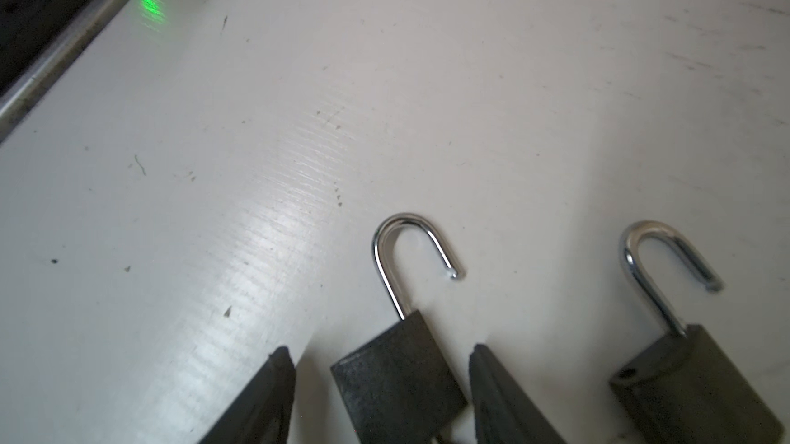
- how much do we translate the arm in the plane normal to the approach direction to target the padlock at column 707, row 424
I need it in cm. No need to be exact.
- 9 centimeters right / 0 centimeters down
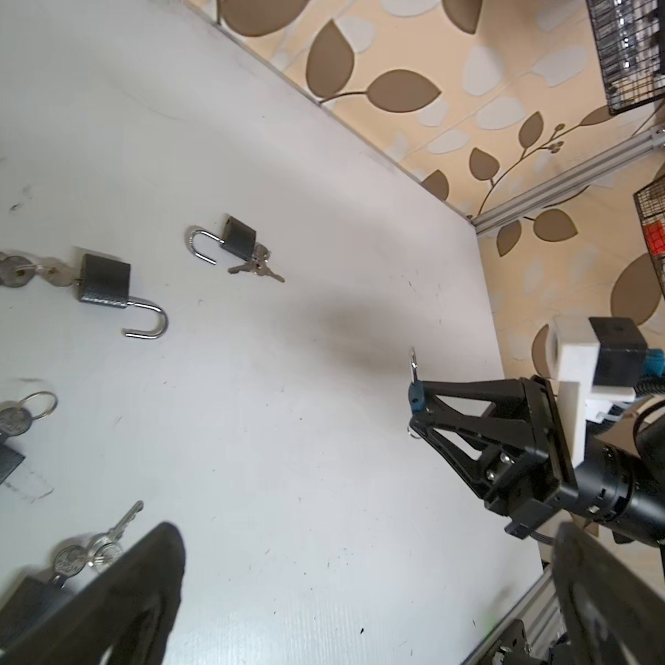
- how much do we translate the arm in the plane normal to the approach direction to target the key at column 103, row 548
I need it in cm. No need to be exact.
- 17 centimeters left / 13 centimeters down
